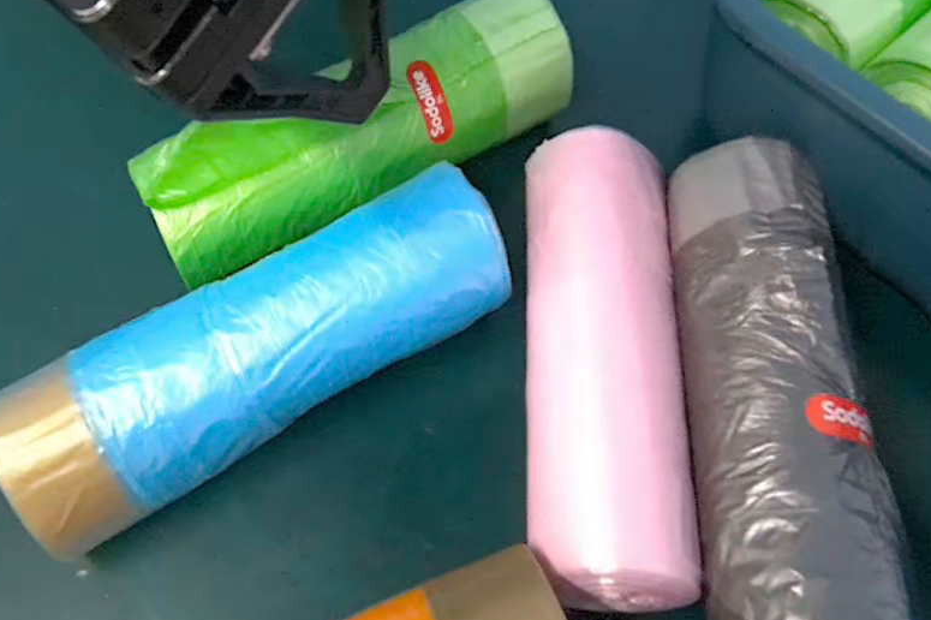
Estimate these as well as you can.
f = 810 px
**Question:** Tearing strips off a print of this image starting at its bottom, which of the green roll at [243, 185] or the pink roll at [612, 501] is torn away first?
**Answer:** the pink roll

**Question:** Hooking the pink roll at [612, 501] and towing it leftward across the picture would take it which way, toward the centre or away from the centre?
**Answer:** toward the centre

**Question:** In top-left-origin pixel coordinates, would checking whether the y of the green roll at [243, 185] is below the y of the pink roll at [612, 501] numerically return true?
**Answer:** yes

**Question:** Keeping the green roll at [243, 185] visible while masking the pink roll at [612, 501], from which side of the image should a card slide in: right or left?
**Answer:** right

